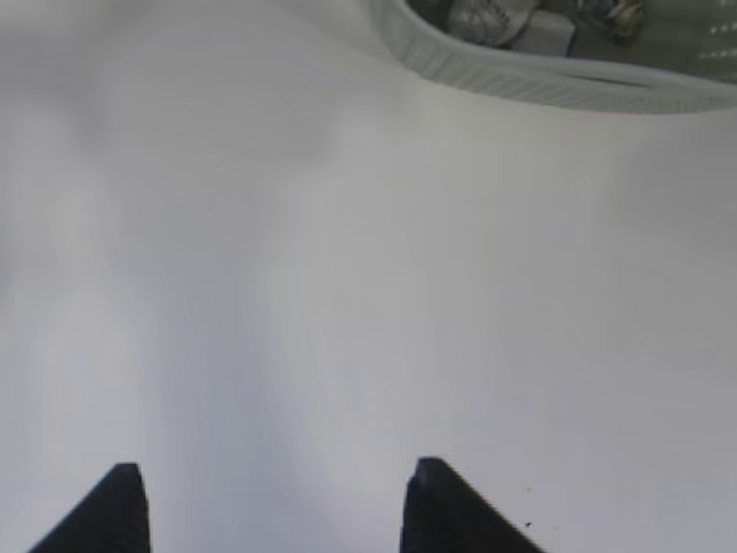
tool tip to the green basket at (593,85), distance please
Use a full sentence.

The straight-line distance between the gripper tips and the green basket is 16.3 centimetres.

